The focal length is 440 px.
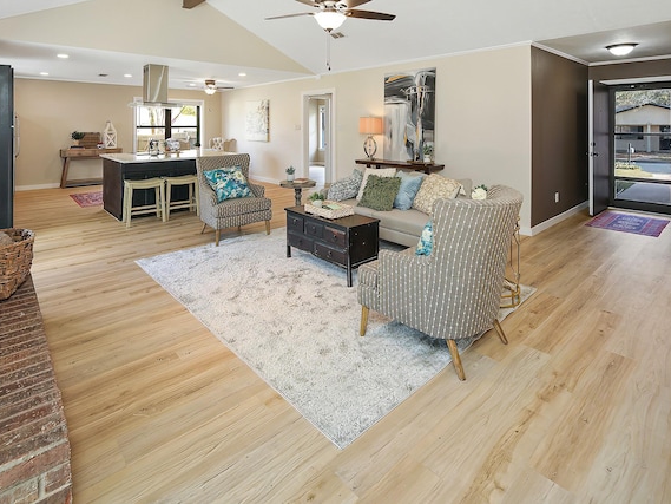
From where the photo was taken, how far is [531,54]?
17.5 ft

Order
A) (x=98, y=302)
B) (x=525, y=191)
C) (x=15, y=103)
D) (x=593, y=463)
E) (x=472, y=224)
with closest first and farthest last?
(x=593, y=463), (x=472, y=224), (x=98, y=302), (x=525, y=191), (x=15, y=103)

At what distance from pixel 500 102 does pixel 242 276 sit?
13.2ft

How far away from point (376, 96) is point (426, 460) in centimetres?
642

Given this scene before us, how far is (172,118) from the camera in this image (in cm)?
1133

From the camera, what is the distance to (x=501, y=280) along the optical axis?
2.62 metres

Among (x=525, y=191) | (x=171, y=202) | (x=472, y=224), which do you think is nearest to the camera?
(x=472, y=224)

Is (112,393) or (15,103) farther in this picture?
(15,103)

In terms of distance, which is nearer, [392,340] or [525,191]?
[392,340]

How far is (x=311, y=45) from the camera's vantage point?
23.0 ft

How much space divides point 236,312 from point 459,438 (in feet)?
6.21

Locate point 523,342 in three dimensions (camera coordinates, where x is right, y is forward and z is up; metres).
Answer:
(1.21, 2.86, -0.59)

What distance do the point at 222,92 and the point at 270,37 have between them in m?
5.10

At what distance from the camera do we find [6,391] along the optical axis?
1780 mm

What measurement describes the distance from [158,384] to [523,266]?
142 inches

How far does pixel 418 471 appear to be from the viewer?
178 cm

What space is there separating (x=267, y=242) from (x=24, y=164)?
7228 millimetres

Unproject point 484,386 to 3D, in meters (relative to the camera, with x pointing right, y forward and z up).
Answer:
(0.80, 2.38, -0.72)

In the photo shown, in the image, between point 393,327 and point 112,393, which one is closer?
point 112,393

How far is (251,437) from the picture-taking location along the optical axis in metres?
1.96

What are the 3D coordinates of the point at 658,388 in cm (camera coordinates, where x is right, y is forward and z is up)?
(170, 236, -72)

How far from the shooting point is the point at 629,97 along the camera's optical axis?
697cm

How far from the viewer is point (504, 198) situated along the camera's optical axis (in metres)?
2.38
